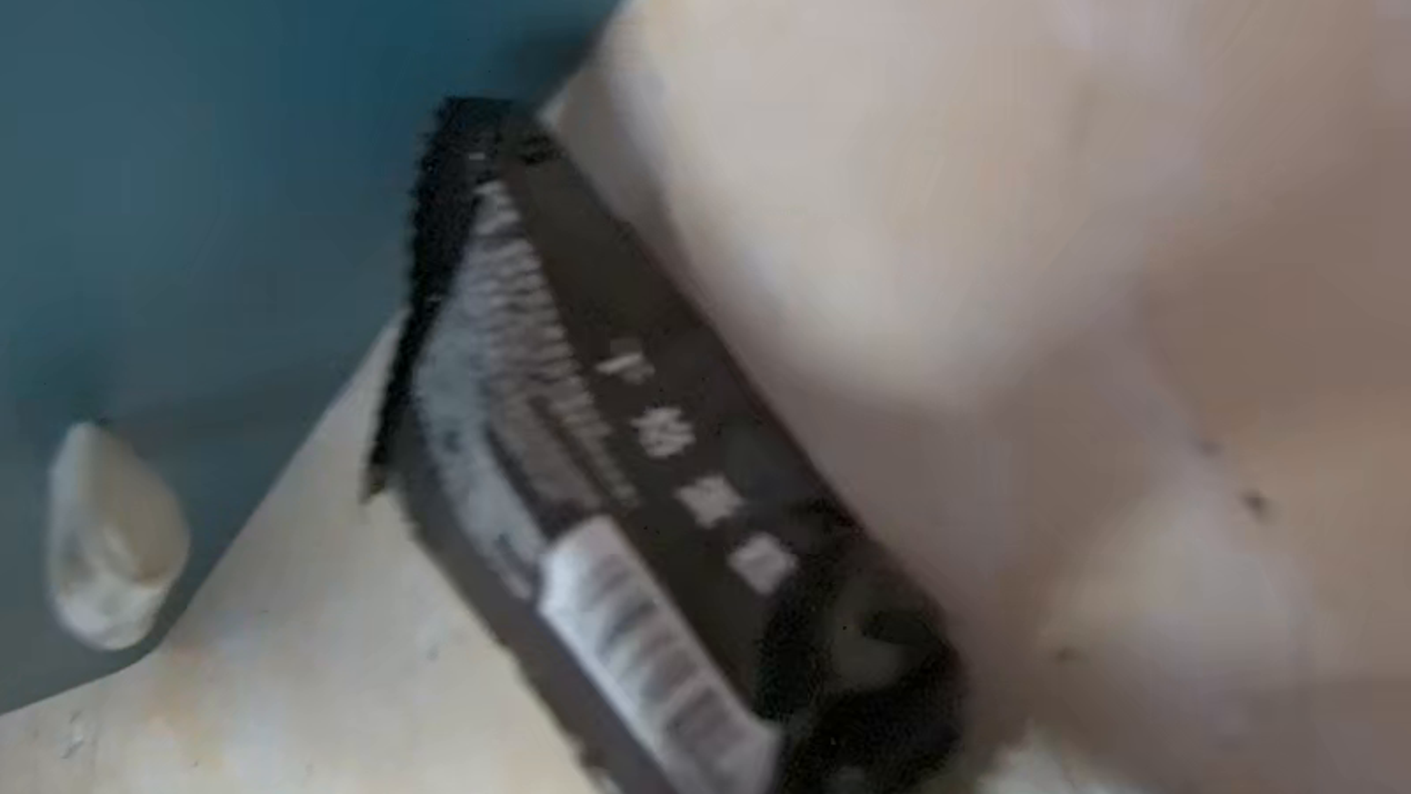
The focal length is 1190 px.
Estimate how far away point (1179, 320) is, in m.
0.097
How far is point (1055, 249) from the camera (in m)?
0.103
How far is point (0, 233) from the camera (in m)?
0.113
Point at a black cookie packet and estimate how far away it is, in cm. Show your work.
Position in the image: (729, 643)
Opposite edges: (527, 679), (812, 464)
Span in pixels = sqrt((812 - 527)**2 + (679 - 464)**2) = 357 px
Physical span ~ 3.3 cm
Depth = focal length * physical span / span in pixels = 1190 * 3.3 / 357 = 11.0 cm
